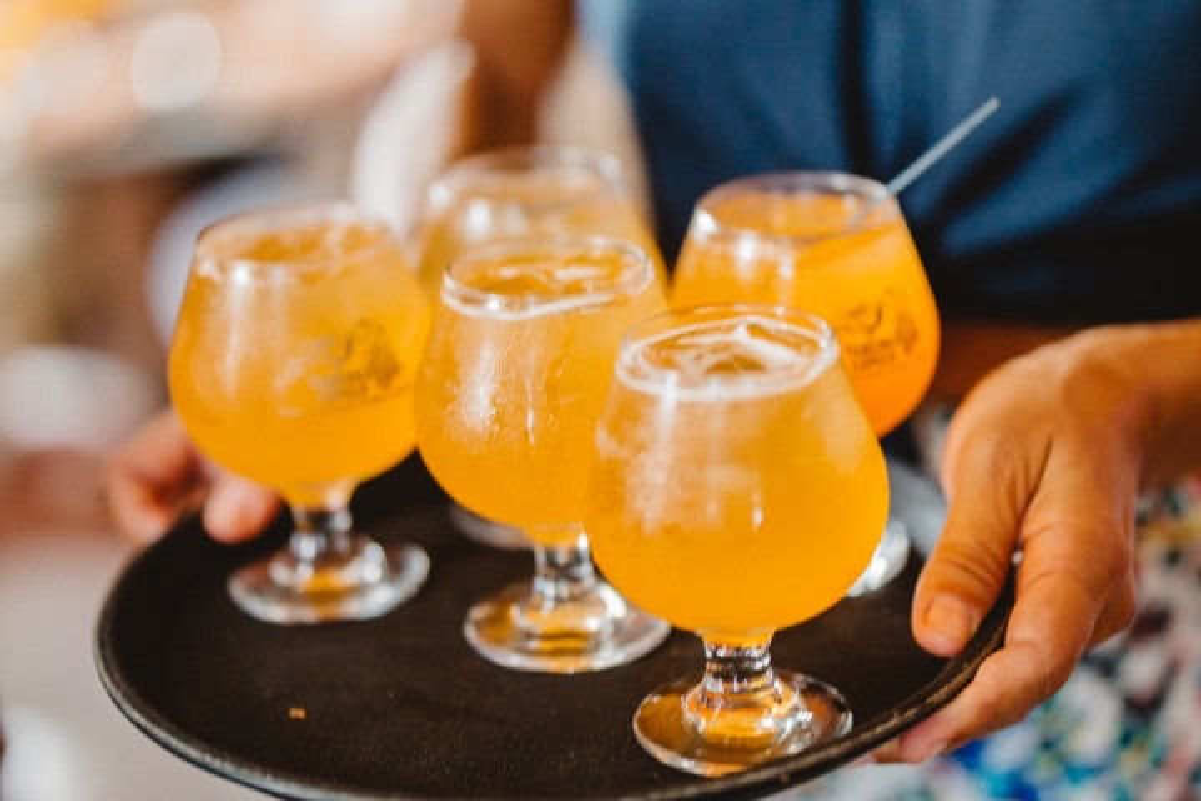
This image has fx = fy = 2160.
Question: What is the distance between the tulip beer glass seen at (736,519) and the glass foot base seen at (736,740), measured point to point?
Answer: About 0.082m, straight-line.

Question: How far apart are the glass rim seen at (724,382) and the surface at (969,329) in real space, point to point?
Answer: Estimated: 0.316m.

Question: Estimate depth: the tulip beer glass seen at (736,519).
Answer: Looks like 0.617m.

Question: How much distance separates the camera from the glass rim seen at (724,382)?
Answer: Depth: 0.619m.

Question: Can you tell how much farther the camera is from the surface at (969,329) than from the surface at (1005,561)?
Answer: The surface at (969,329) is farther by 0.205m.

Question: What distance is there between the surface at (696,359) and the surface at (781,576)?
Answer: Best guess: 0.071m.

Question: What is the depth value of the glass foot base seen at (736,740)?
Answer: I'd say 0.659m.

